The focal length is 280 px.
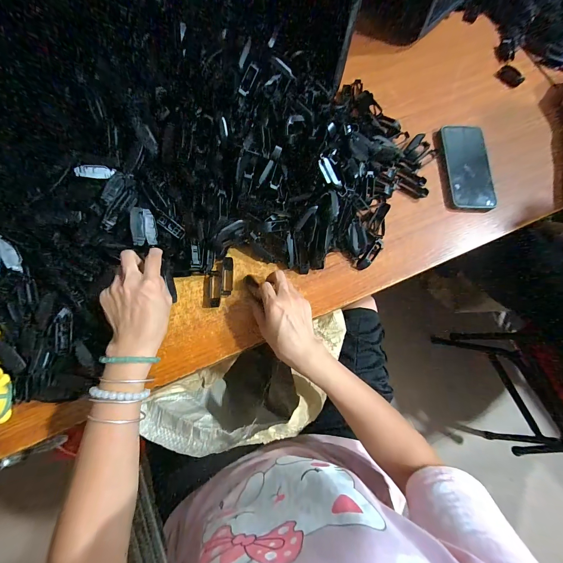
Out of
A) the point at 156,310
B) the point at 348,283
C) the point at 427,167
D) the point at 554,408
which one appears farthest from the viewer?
the point at 554,408

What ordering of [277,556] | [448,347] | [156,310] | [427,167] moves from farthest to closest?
[448,347]
[427,167]
[156,310]
[277,556]

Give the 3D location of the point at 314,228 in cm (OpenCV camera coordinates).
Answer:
(4.9, -7.8, 41.0)

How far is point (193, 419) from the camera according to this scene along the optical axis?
414mm

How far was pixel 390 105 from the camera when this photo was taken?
53.1 cm

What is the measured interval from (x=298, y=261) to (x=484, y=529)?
13.33 inches

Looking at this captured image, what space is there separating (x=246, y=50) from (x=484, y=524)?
2.051ft

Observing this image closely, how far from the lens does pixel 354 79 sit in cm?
53.5

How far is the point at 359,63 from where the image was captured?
54.4 centimetres

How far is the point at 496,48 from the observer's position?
1.891 feet

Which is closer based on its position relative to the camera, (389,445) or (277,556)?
(277,556)

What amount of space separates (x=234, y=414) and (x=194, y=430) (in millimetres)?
104

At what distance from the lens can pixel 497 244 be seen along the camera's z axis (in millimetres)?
763

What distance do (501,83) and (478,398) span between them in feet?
2.783

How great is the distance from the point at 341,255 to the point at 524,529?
110.1 centimetres

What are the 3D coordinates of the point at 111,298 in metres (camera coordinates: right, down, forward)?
(-0.191, 0.019, 0.313)

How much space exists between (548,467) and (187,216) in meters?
1.302

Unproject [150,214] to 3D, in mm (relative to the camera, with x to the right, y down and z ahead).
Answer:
(-176, -89, 373)

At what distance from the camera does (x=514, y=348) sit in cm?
74.0

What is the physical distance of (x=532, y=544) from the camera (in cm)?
84.3

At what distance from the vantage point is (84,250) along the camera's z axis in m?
0.354

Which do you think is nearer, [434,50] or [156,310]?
[156,310]

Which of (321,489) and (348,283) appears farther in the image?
(348,283)
